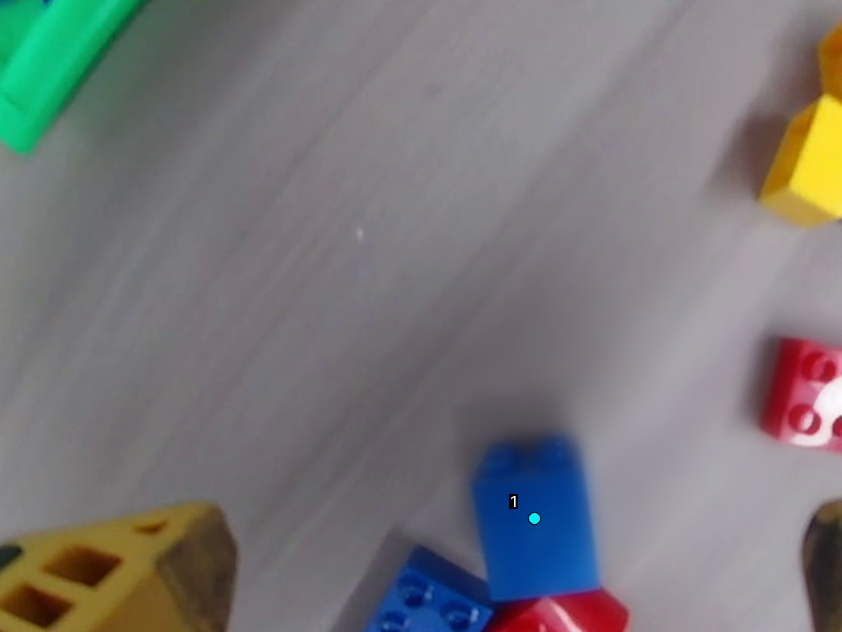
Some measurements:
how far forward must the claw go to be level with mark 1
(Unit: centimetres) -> roughly 5.6 centimetres
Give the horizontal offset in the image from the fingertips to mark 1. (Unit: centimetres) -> 0.6 centimetres to the right
